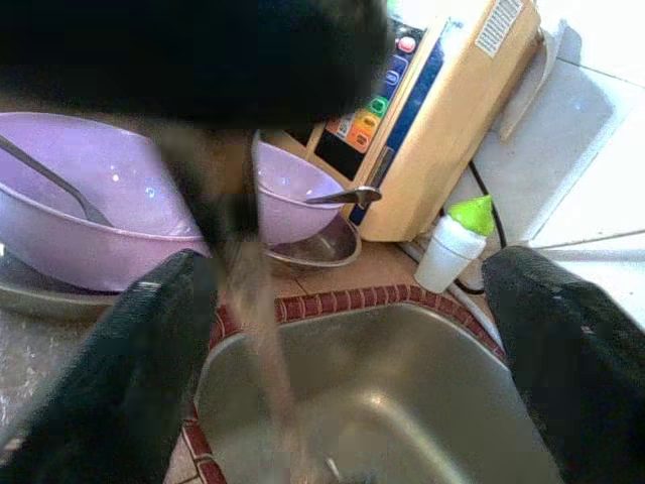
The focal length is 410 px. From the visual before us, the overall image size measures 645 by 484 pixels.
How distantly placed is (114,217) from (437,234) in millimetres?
309

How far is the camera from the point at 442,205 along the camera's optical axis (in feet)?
1.731

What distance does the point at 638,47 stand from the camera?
40.8 centimetres

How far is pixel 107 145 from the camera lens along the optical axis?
0.280 metres

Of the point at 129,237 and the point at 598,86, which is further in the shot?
the point at 598,86

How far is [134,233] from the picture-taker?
19.5 centimetres

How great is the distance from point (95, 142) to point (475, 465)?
45.2cm

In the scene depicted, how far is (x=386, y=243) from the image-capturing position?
0.515m

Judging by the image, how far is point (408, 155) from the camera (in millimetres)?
401

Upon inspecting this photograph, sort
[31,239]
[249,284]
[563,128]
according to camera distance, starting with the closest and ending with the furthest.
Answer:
1. [249,284]
2. [31,239]
3. [563,128]

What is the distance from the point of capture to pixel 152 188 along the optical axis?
28.9 cm

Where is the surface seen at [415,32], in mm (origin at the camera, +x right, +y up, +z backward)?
(90, 197, -389)

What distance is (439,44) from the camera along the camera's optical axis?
372 mm

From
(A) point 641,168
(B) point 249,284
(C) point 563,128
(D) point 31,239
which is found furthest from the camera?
(C) point 563,128

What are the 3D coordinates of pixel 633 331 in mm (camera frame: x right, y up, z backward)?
(48, -15, -63)

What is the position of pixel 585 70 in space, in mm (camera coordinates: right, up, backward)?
(285, 182, -438)

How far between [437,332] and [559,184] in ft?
0.705

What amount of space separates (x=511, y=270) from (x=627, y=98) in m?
0.447

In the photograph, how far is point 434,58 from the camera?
375 millimetres

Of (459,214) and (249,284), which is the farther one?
(459,214)

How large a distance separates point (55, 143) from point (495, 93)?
40.1 centimetres

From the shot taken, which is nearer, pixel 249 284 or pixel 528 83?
pixel 249 284

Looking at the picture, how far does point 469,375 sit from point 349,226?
7.84 inches
